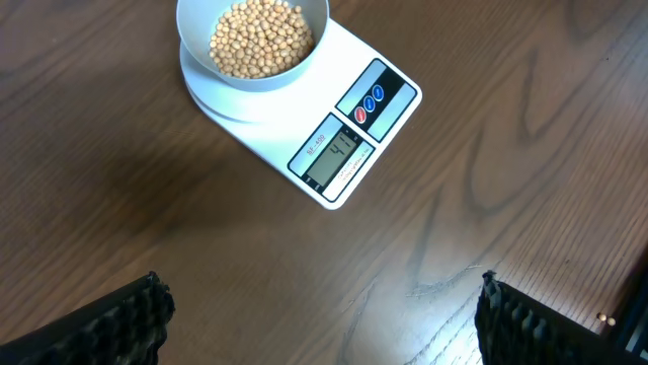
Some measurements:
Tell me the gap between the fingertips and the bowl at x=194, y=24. 26.4 centimetres.
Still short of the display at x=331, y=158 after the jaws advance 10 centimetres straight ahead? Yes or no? Yes.
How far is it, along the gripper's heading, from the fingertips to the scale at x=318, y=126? 22.9 centimetres.
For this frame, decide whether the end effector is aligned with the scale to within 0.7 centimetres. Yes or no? No.
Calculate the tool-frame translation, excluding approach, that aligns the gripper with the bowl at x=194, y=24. 11.0 centimetres left and 7.1 centimetres up.
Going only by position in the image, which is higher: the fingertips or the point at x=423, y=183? The point at x=423, y=183.
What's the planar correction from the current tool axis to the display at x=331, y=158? 0.4 centimetres right and 4.2 centimetres down.
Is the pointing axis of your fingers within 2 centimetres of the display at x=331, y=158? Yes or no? No.
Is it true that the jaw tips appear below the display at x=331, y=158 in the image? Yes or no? Yes.
